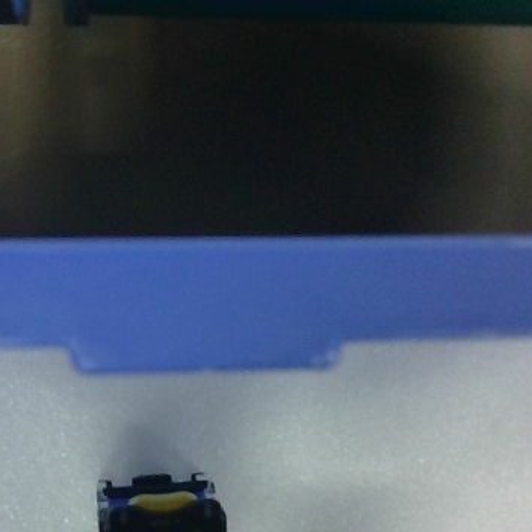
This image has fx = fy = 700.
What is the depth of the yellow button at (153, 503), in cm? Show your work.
True size ≈ 1.5 cm
Endpoints: (131, 505), (195, 500)
Size in the image = √((195 - 131)² + (505 - 500)²) = 64 px
Depth = focal length × true size / size in the image = 700 × 1.5 / 64 = 16.4 cm
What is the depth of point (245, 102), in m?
0.203
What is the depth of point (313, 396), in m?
0.199
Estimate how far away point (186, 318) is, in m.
0.077
